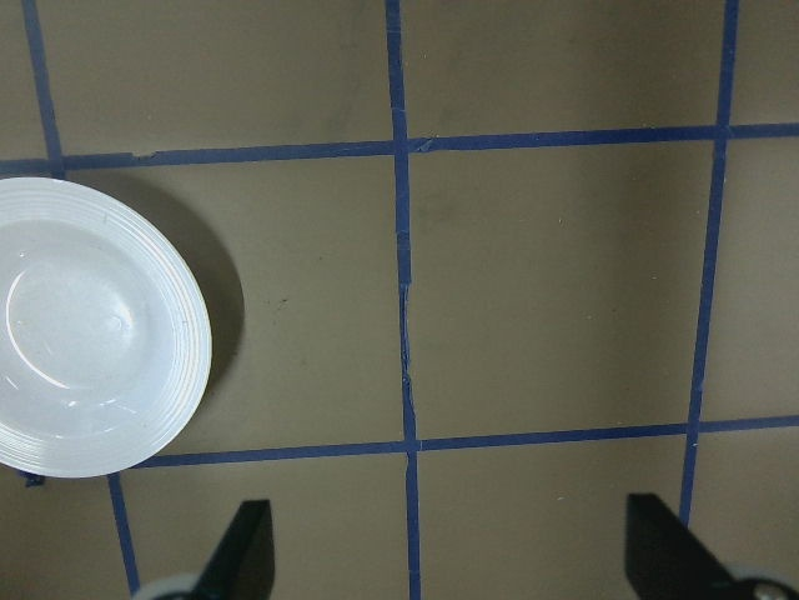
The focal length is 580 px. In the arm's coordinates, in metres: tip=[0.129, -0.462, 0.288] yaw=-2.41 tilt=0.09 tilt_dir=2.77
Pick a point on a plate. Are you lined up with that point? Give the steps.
Plate: pixel (106, 328)
Where the gripper would land: (402, 302)
Offset right in the picture ~ -0.222 m
Offset up in the picture ~ -0.011 m
Picture right, in the arm's axes = (cos(yaw), sin(yaw)) = (cos(-2.41), sin(-2.41)) = (-0.744, -0.668)
Picture up, in the arm's axes = (-sin(yaw), cos(yaw)) = (0.668, -0.744)
Move = offset right * picture right + offset up * picture up = -0.222 * (-0.744, -0.668) + (-0.011) * (0.668, -0.744) = (0.158, 0.156) m
Goal = tip + move = (0.129, -0.462) + (0.158, 0.156) = (0.287, -0.306) m
Length of the move = sqrt(0.158**2 + 0.156**2) = 0.222 m
Lined up (within 0.02 m)? 0.222 >= 0.02, so no
